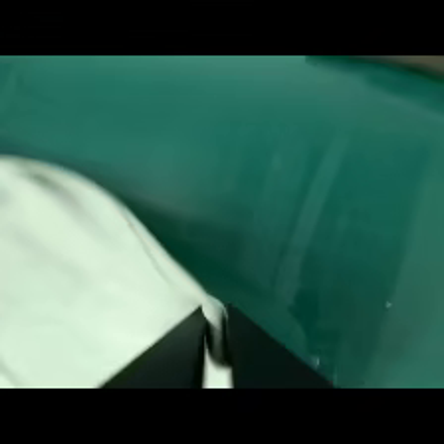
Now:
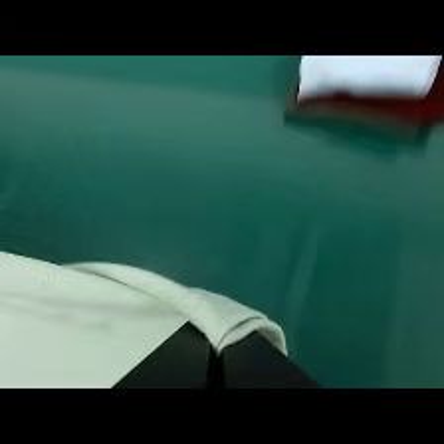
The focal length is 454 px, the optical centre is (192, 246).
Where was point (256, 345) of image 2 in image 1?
on the gripper
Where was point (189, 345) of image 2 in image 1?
on the gripper
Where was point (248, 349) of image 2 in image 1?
on the gripper
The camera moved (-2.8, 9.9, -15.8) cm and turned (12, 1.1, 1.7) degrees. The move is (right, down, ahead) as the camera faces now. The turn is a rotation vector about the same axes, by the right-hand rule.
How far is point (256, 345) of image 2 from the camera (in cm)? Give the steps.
Same point in image 1: it moves with the camera, so can't triangulate
Depth ≈ 12.7 cm
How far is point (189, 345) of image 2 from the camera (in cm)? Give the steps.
Same point in image 1: it moves with the camera, so can't triangulate
Depth ≈ 12.8 cm
